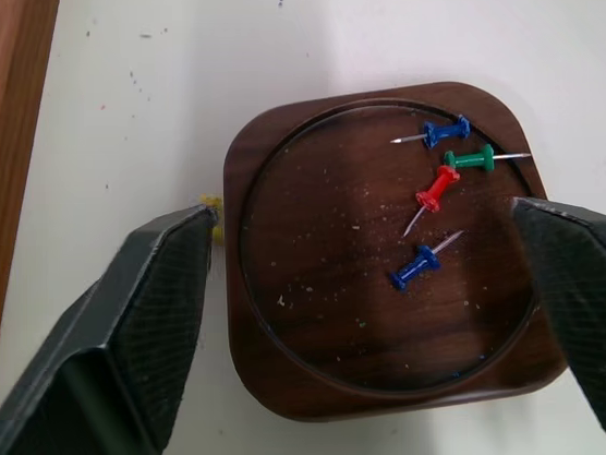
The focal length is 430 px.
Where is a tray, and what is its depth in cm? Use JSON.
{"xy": [307, 369], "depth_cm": 11.5}
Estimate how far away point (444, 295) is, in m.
0.123
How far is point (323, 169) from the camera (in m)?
0.142
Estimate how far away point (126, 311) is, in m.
0.060
